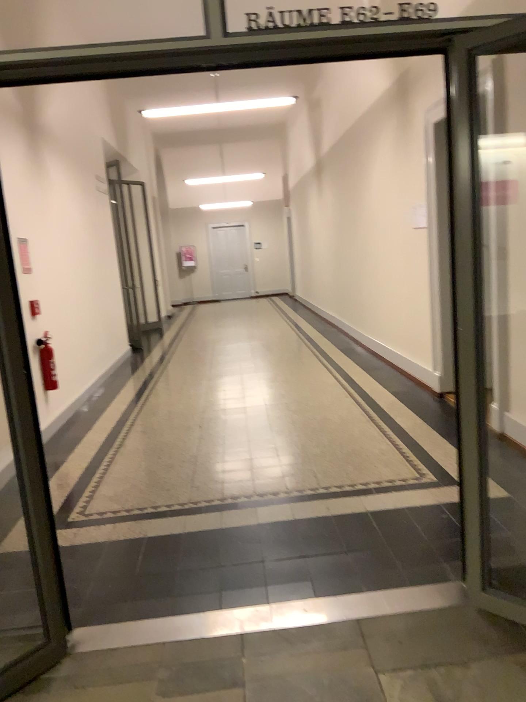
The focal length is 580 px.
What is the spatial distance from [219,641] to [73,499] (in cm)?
174

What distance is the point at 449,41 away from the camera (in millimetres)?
2049

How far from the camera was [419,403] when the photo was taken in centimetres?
496

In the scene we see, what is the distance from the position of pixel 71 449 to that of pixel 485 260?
3.36m

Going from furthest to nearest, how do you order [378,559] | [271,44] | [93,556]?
[93,556], [378,559], [271,44]

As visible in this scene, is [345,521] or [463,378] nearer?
[463,378]

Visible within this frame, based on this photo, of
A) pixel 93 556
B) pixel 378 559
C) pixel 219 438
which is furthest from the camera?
pixel 219 438

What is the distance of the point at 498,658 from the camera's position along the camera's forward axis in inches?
79.6

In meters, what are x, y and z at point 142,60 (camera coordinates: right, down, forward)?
(-0.41, -0.96, 1.99)

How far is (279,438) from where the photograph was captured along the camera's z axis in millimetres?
4480

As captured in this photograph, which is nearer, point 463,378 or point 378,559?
point 463,378

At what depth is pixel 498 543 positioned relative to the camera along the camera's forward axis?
2.44m

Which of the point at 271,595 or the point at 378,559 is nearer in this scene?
the point at 271,595

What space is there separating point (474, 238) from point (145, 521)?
2.28 meters

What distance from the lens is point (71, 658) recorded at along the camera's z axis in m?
2.20

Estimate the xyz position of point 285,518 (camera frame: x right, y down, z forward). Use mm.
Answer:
(126, 956, 3186)

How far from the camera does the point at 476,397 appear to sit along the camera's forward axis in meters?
2.16

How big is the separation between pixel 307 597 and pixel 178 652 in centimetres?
58

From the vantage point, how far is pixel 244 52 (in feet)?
6.62

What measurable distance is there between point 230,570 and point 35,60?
2238 mm

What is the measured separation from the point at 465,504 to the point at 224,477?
193cm

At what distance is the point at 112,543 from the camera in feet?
10.1

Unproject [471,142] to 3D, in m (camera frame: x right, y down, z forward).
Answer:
(0.72, -0.69, 2.02)
